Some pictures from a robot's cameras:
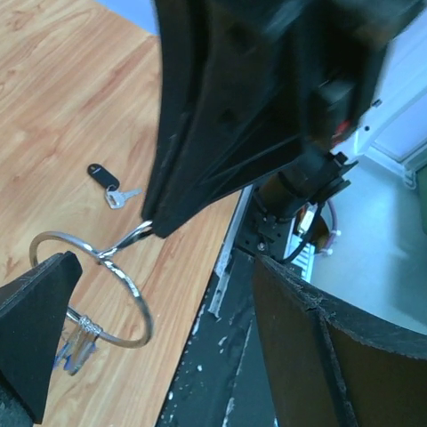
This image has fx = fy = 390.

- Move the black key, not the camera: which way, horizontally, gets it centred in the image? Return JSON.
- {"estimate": "right"}
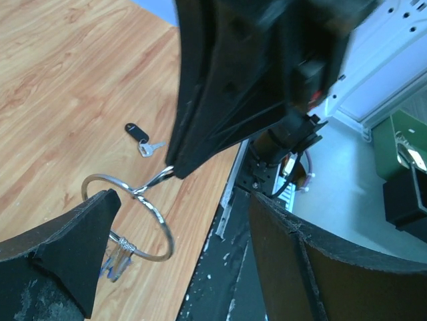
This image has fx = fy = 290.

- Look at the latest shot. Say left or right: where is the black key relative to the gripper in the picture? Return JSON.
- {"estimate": "left"}
